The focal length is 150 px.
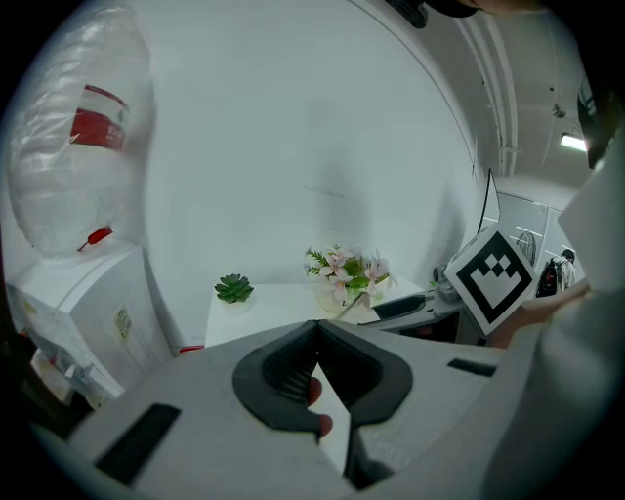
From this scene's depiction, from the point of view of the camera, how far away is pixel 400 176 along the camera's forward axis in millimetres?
598

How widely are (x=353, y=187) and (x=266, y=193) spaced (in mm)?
308

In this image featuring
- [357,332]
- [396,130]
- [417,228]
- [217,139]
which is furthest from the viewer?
[417,228]

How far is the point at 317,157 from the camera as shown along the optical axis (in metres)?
0.414

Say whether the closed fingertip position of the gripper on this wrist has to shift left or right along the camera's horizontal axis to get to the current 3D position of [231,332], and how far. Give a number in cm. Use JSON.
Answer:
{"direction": "left", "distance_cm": 16.1}

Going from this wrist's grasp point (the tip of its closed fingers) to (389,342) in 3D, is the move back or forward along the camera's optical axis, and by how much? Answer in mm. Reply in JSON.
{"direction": "back", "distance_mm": 41}

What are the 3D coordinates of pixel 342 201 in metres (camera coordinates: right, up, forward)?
(0.102, 0.170, 0.505)

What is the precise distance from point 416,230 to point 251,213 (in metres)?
0.914

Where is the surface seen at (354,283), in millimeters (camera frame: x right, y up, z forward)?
(92, -76, 315)

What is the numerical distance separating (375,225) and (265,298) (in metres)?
0.529

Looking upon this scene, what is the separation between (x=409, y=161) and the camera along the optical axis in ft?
1.962

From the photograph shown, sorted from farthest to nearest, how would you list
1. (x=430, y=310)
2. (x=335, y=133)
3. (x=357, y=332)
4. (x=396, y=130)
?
(x=396, y=130), (x=335, y=133), (x=430, y=310), (x=357, y=332)

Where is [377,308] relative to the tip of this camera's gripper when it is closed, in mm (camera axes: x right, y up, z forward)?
(90, -37, 96)

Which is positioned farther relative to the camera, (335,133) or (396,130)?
(396,130)

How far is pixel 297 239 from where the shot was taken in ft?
1.568

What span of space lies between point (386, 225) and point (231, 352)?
28.56 inches

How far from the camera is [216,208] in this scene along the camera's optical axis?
13.45 inches

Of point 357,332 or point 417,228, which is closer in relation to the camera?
point 357,332

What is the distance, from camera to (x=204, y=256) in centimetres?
36.4

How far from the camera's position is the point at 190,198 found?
303mm

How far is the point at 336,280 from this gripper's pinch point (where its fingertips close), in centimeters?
21.3

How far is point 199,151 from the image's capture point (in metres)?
0.274

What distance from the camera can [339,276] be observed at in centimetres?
32.5

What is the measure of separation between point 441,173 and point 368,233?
2.776ft

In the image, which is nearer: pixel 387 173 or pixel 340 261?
pixel 340 261

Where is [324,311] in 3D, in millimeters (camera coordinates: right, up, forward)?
(30, -164, 373)

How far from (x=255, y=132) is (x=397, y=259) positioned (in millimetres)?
889
